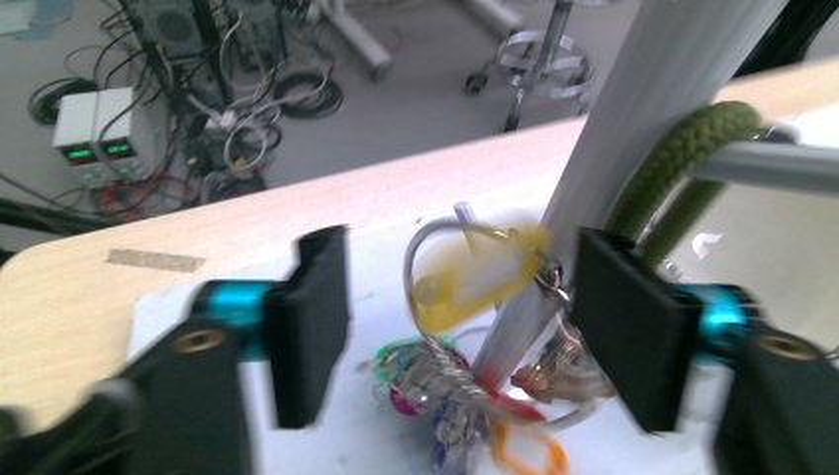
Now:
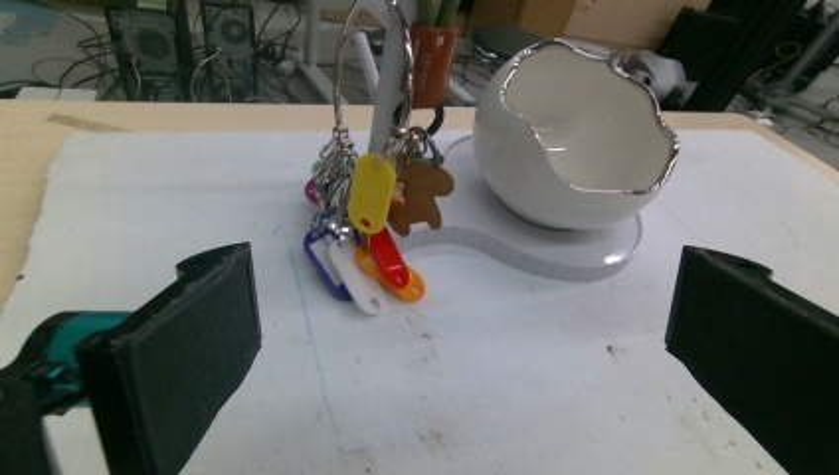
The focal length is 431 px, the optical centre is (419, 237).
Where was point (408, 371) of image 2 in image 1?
out of view
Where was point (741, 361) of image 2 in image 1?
on the gripper
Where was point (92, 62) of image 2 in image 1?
[118, 45]
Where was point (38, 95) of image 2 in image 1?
[80, 105]
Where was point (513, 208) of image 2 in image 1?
hidden
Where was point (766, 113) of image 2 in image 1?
out of view
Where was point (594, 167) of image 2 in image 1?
[748, 253]
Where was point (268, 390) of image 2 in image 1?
out of view
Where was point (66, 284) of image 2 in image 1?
out of view
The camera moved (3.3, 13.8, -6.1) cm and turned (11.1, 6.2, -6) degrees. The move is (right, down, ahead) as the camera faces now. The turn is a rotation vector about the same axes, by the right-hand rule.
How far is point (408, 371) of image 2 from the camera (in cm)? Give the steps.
Same point in image 1: out of view, so can't triangulate
Estimated depth ≈ 22.2 cm
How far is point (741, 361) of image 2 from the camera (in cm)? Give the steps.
Same point in image 1: it moves with the camera, so can't triangulate
Estimated depth ≈ 7.5 cm
